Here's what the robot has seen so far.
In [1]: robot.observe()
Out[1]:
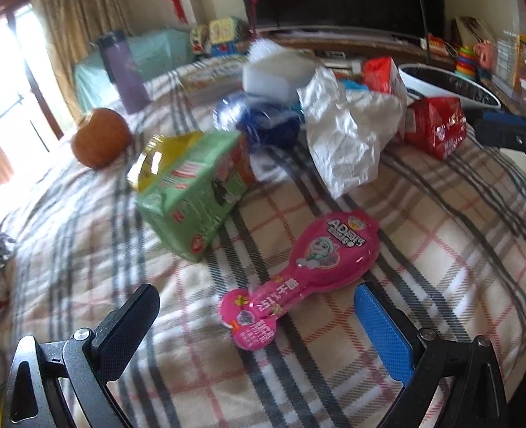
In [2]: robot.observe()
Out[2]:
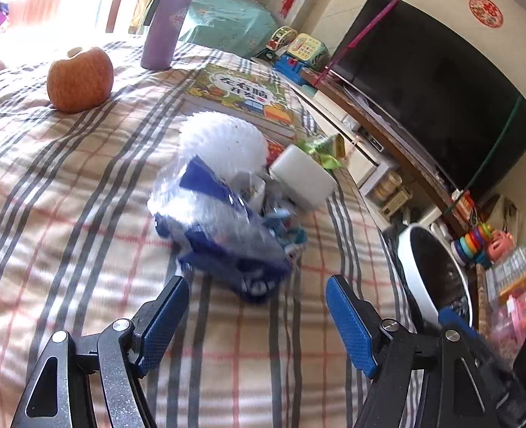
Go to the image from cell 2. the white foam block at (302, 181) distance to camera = 17 centimeters
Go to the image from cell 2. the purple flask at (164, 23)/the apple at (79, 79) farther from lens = the purple flask
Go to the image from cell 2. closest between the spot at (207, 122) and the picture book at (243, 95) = the spot at (207, 122)
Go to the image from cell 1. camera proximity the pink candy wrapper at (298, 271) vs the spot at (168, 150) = the pink candy wrapper at (298, 271)
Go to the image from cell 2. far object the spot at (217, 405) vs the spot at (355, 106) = the spot at (355, 106)
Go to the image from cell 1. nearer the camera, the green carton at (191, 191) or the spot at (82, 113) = the green carton at (191, 191)
